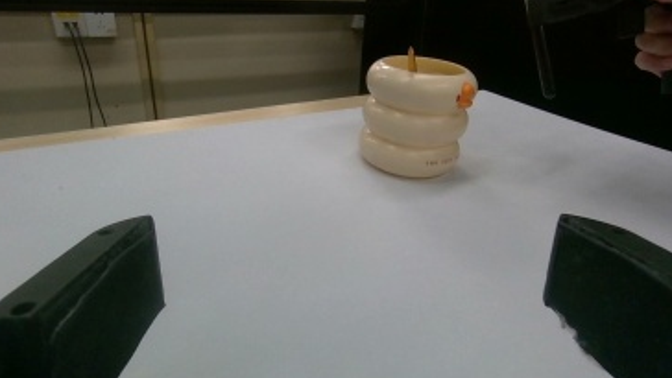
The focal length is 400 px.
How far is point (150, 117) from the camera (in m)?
1.522
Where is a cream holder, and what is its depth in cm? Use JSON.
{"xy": [416, 120], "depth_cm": 35.7}
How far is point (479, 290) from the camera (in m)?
0.260
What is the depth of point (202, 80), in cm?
158.3
